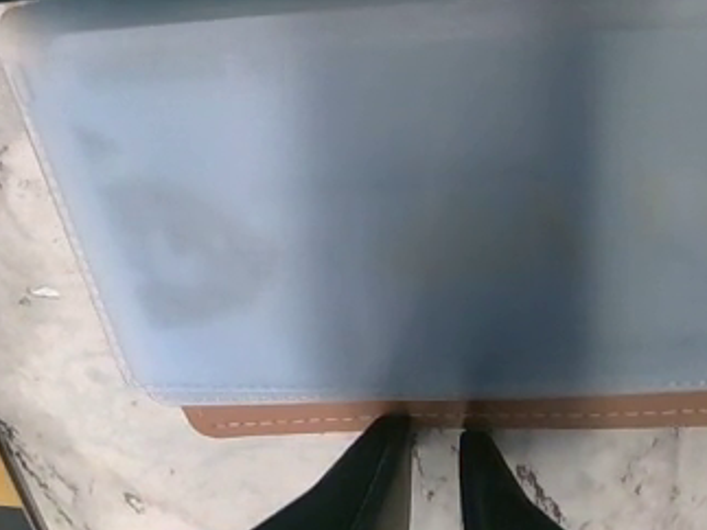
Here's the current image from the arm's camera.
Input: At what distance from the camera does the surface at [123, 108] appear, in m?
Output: 0.11 metres
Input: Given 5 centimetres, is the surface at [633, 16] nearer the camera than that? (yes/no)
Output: No
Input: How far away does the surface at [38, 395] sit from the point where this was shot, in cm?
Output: 16 centimetres
